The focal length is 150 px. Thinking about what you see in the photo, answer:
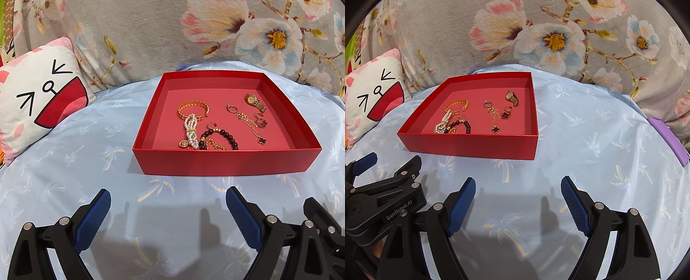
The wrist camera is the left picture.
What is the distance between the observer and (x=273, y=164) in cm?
14.8

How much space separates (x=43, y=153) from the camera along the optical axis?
0.823ft

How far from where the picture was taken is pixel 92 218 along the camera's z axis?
0.071 meters

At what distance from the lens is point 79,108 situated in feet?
1.217

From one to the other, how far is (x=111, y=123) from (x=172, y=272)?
0.291 meters

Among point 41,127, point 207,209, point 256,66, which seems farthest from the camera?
point 256,66

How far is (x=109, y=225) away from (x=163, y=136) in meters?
0.153

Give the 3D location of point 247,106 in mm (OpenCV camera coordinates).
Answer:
(151, -68, 272)

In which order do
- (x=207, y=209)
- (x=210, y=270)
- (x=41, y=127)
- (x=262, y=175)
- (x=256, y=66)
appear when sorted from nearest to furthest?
1. (x=210, y=270)
2. (x=207, y=209)
3. (x=262, y=175)
4. (x=41, y=127)
5. (x=256, y=66)

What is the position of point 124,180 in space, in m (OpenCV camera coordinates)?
(-0.062, 0.053, 0.184)

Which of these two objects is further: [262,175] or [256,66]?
[256,66]

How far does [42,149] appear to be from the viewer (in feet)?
0.872

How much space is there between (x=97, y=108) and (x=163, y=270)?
355 mm

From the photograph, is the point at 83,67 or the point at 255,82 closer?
the point at 255,82

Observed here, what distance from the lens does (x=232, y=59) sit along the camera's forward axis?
0.357m

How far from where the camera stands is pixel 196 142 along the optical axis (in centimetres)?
21.7

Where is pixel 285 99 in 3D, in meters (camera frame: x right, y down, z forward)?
(0.205, -0.074, 0.208)

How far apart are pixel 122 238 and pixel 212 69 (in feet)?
1.355

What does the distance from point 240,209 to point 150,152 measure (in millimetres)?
105

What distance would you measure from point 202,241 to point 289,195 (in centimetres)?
11.9

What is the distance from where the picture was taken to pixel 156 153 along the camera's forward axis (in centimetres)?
15.6

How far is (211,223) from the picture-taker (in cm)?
12.9
